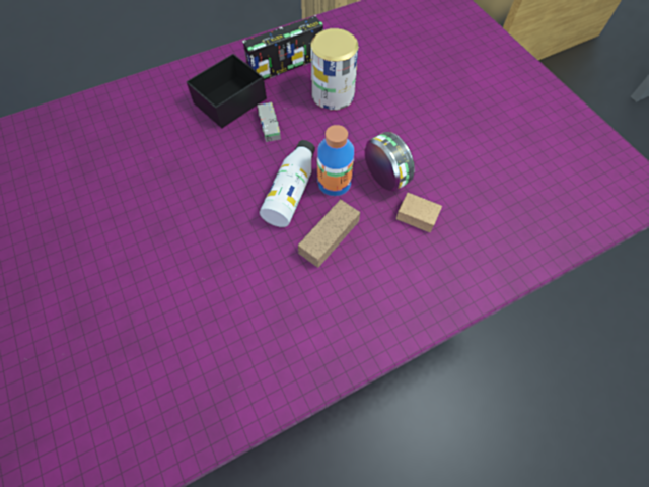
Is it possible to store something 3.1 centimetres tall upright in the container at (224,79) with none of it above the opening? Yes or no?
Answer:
Yes.
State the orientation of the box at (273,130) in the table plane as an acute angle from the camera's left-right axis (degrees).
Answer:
75 degrees.
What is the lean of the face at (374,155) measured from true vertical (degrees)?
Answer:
0 degrees.
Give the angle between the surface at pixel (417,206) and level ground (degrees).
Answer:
0 degrees.
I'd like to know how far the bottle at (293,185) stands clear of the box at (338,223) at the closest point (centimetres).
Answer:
3.6 centimetres.
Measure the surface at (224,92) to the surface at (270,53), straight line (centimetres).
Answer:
10.7 centimetres.
